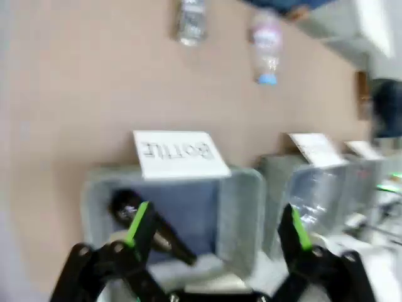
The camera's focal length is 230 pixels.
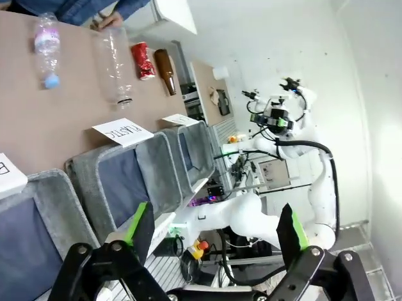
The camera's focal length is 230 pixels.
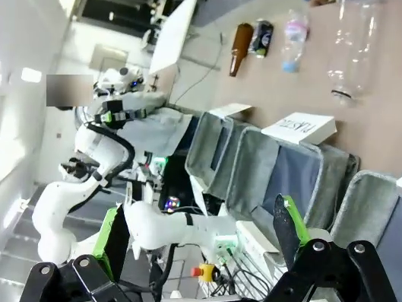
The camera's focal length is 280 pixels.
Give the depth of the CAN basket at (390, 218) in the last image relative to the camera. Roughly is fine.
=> Around 35 centimetres
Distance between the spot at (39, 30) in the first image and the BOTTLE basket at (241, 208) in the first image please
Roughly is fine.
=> Around 49 centimetres
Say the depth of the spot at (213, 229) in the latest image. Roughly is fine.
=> Around 99 centimetres
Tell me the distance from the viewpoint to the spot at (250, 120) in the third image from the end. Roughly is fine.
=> Around 48 centimetres
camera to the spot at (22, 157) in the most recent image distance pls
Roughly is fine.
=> Around 400 centimetres
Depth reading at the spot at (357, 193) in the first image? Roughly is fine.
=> Around 78 centimetres
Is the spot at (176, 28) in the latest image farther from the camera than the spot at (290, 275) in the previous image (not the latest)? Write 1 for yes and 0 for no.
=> 1
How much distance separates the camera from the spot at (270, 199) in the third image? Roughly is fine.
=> Around 65 centimetres
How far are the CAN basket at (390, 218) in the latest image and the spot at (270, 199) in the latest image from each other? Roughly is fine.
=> Around 32 centimetres
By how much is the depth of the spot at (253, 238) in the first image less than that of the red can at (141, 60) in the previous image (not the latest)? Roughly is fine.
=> 32 centimetres
